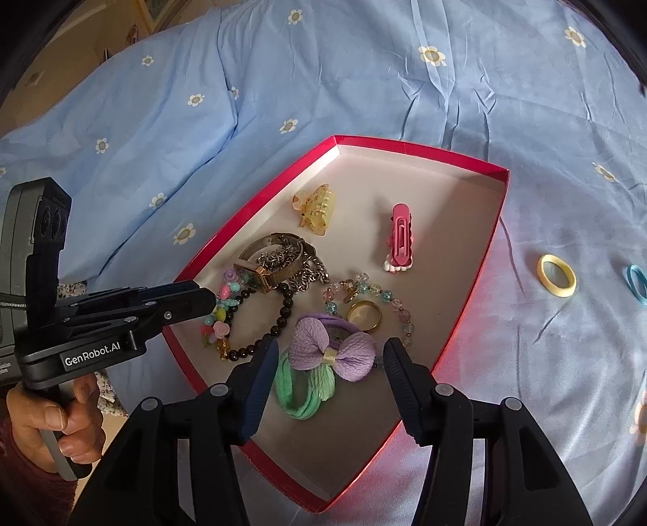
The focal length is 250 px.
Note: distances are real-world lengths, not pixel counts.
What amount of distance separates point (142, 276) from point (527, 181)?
546 millimetres

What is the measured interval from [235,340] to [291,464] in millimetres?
101

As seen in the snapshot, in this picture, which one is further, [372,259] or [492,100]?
[492,100]

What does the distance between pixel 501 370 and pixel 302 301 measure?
0.14 meters

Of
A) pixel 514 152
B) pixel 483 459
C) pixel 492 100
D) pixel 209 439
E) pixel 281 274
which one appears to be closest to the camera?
pixel 209 439

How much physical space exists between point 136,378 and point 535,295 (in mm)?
388

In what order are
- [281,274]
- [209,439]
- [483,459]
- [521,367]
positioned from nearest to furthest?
[209,439] → [483,459] → [521,367] → [281,274]

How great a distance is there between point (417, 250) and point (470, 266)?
0.137ft

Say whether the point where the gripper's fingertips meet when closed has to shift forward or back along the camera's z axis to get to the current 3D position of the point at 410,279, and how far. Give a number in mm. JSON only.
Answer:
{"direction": "forward", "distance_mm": 37}

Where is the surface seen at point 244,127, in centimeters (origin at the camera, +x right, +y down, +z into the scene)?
(-23.0, -40.7, 55.8)

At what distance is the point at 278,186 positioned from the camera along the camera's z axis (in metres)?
0.25

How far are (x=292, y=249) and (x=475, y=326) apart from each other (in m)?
0.15

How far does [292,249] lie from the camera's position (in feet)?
0.67

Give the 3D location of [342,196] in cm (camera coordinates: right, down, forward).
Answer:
(1.4, -8.2, 24.1)

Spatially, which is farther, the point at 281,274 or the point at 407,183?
the point at 407,183

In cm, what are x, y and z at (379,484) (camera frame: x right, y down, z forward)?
(2.6, 10.9, 9.5)

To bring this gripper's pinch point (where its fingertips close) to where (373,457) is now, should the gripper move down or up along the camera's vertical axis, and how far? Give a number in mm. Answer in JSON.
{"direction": "down", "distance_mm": 43}

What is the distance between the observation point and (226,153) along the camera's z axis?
52.5 cm

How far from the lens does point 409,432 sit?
7.1 centimetres

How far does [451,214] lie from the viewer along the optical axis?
0.19m

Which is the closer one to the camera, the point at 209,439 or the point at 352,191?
the point at 209,439

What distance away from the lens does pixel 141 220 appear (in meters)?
0.45

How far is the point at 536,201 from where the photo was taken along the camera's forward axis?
17.7 cm

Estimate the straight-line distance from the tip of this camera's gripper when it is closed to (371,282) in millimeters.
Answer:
63

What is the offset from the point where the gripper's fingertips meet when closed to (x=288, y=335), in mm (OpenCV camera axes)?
(-29, 4, 39)

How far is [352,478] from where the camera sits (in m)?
0.08

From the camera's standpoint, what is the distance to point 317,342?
12.8 centimetres
